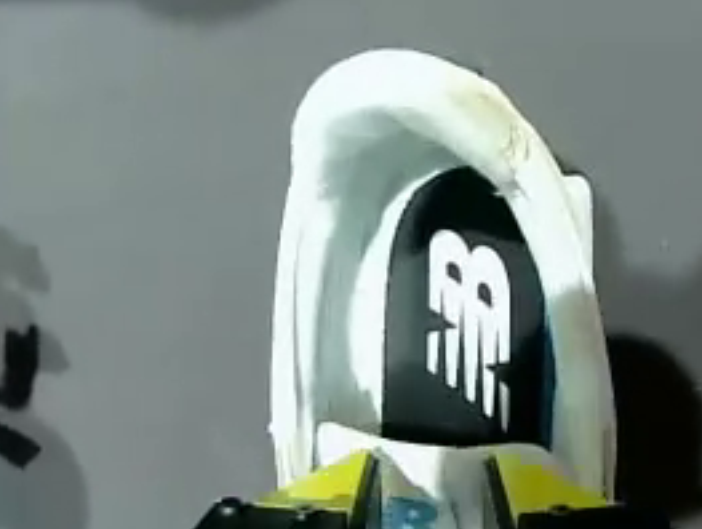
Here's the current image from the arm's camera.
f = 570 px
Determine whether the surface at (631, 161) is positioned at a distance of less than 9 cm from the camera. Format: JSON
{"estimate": false}
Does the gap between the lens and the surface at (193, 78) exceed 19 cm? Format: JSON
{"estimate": true}
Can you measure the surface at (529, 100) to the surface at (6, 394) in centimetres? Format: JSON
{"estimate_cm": 33.0}
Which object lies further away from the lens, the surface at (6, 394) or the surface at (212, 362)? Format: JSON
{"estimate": "surface at (6, 394)"}
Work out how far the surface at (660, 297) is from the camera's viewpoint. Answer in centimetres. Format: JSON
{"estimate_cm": 18.7}
